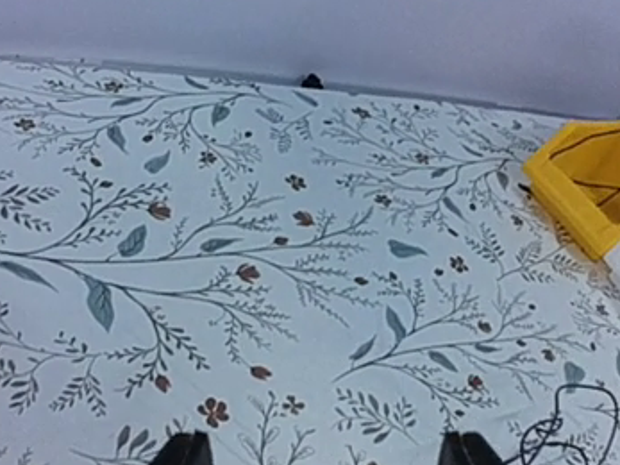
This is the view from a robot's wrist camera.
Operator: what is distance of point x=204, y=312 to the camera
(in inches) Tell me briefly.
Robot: Around 14.2 inches.
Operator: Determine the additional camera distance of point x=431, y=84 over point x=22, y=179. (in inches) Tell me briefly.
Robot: Roughly 12.2 inches farther from the camera.
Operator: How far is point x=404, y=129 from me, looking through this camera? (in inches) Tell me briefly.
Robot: That's 23.1 inches.
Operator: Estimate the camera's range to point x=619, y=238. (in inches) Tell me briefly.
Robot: Somewhere near 19.1 inches.
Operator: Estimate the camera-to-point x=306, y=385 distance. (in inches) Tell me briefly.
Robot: About 13.6 inches from the camera.
